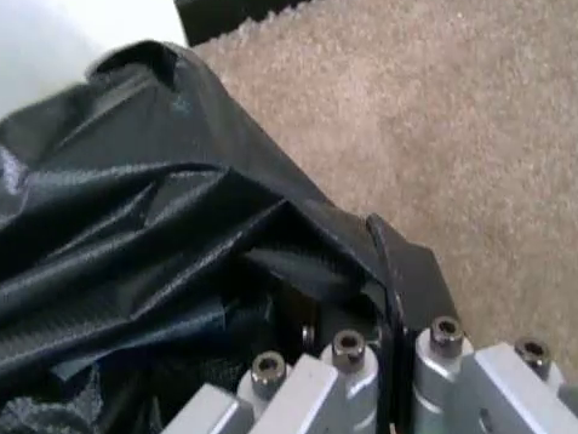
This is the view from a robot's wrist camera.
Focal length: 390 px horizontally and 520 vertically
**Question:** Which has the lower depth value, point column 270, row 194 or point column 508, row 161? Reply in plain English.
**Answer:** Point column 270, row 194 sits closer.

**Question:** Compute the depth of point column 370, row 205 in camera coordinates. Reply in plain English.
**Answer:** I'd estimate 413 millimetres.

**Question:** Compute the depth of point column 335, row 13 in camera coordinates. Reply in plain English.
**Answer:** About 524 millimetres.

